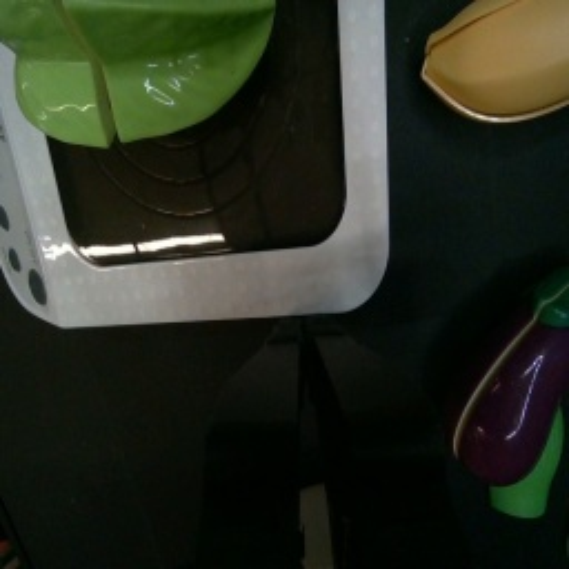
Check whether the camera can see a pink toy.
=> No.
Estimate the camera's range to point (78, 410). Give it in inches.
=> Roughly 7.6 inches.
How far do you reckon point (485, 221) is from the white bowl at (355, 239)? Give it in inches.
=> Not in the image.
